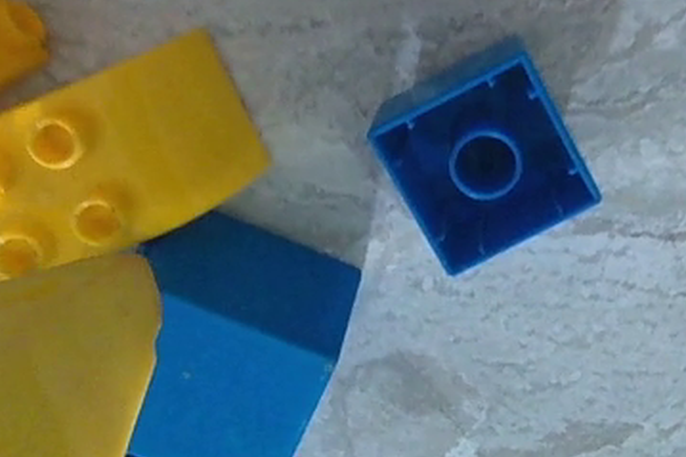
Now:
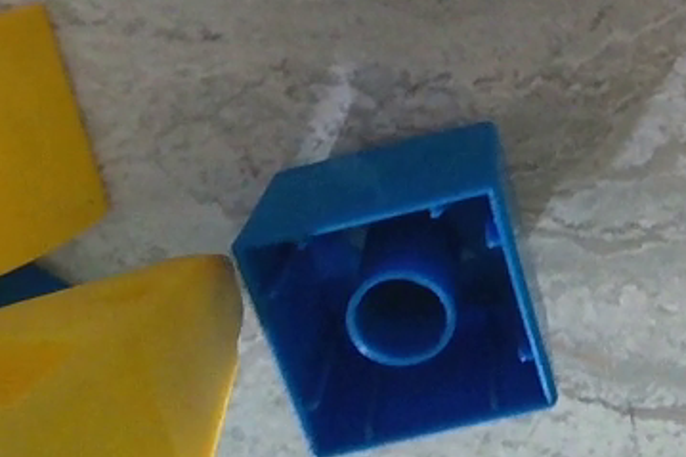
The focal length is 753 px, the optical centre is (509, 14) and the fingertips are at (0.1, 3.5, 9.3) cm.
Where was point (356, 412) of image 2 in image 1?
[471, 238]
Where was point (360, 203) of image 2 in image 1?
[443, 95]
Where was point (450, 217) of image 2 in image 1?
[501, 89]
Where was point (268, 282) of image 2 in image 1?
[395, 156]
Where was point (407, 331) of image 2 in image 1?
[492, 174]
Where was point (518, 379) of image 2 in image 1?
[572, 191]
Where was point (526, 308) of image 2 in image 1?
[566, 140]
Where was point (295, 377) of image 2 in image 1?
[424, 219]
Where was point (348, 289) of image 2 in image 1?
[447, 154]
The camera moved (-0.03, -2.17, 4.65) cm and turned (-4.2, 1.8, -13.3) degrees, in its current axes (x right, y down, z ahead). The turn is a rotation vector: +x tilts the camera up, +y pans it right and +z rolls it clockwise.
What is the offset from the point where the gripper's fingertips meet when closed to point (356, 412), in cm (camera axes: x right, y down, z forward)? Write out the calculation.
Match in image 1: (471, 238)
Lens distortion: small
Without the rotation = (471, 238) rotated by (4.2, -1.8, 13.3) degrees = (405, 163)
Disparity in y = 163 - 412 = -249 px
Pixels from centre = 163 - 14 = 149 px
Depth = (focal length * move down - pixels from centre * move ahead) / disparity = (753 * (-2.17) - 149 * 4.65) / (-249) = (-1634.01 - 692.85) / (-249) = -2326.86 / (-249) = 9.3 cm
Right of the camera = (x - centre x) * depth / focal length = (356 - 509) * 9.3 / 753 = -1.9 cm
Down from the camera = (y - centre y) * depth / focal length = (412 - 14) * 9.3 / 753 = 4.9 cm
From the fingertips = (right, down, depth) - fingertips = (-1.9, 4.9, 9.3) - (0.1, 3.5, 9.3) = (-2.0, 1.4, 0.0) cm
Is that point where the fingertips would close? maybe
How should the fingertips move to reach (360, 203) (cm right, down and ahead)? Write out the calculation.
Match in image 1: (443, 95)
Lens distortion: small
Without the rotation = (443, 95) rotated by (4.2, -1.8, 13.3) degrees = (409, 20)
Disparity in y = 20 - 203 = -183 px
Pixels from centre = 20 - 14 = 6 px
Depth = (focal length * move down - pixels from centre * move ahead) / disparity = (753 * (-2.17) - 6 * 4.65) / (-183) = (-1634.01 - 27.9) / (-183) = -1661.91 / (-183) = 9.1 cm
Right of the camera = (x - centre x) * depth / focal length = (360 - 509) * 9.1 / 753 = -1.8 cm
Down from the camera = (y - centre y) * depth / focal length = (203 - 14) * 9.1 / 753 = 2.3 cm
From the fingertips = (right, down, depth) - fingertips = (-1.8, 2.3, 9.1) - (0.1, 3.5, 9.3) = (-1.9, -1.2, -0.2) cm
Is that point where the fingertips would close? maybe
